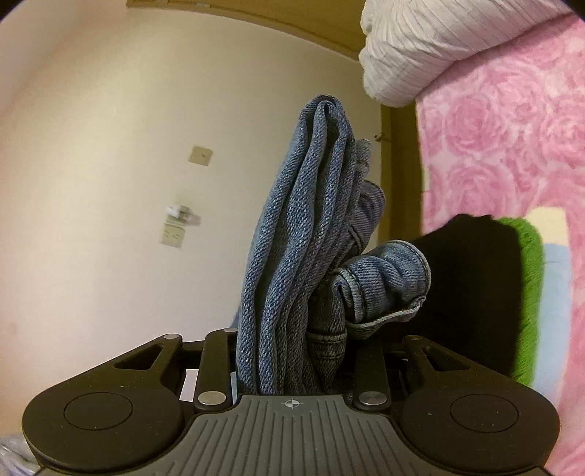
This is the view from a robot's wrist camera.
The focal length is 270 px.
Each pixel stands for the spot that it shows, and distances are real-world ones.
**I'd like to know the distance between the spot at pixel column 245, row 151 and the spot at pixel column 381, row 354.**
The direct distance between the spot at pixel column 245, row 151 and the spot at pixel column 381, row 354 works out to 129 centimetres.

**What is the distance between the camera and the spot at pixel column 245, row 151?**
Seen from the camera, the spot at pixel column 245, row 151 lies at a depth of 123 centimetres.

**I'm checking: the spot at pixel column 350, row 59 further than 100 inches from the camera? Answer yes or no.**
No.

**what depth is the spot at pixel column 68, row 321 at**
Measured from the camera, the spot at pixel column 68, row 321 is 91 centimetres away.

